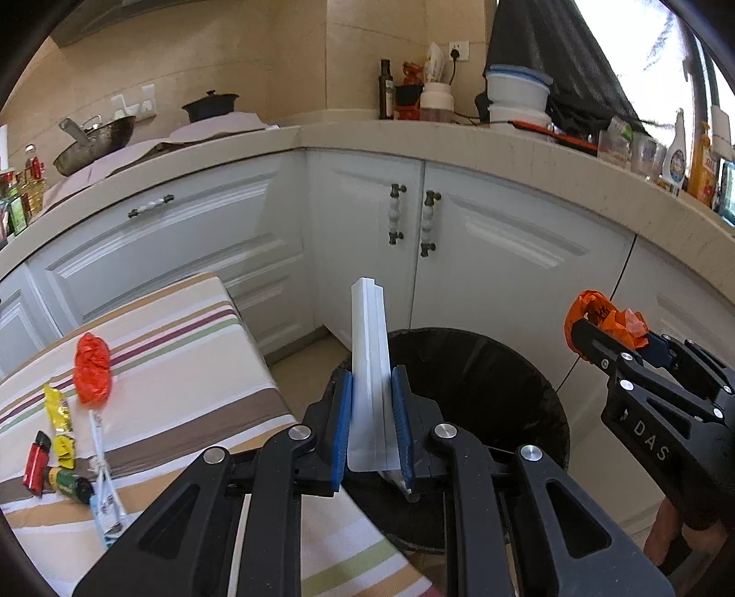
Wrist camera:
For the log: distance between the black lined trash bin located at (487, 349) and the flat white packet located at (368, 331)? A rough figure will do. 26cm.
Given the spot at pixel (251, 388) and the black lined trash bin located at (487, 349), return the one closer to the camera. The spot at pixel (251, 388).
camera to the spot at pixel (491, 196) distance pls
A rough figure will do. 35cm.
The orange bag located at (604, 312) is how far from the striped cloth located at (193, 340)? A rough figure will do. 34cm.
